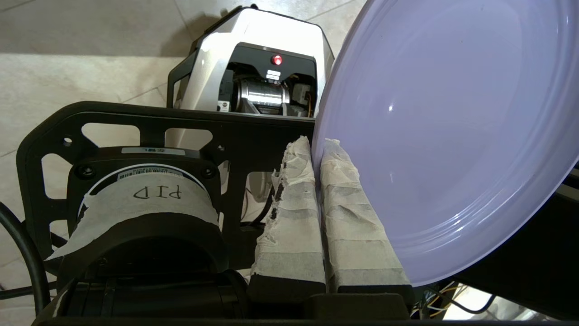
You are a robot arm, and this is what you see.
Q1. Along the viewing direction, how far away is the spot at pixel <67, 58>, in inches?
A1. 33.4

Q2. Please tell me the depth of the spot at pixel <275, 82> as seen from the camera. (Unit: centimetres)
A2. 89.5

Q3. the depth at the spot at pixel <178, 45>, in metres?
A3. 0.957

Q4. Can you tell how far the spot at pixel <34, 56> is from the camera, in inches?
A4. 32.1

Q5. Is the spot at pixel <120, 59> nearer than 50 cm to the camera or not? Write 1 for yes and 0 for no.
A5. 0

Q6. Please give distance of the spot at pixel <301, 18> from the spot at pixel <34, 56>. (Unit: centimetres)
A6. 83.6

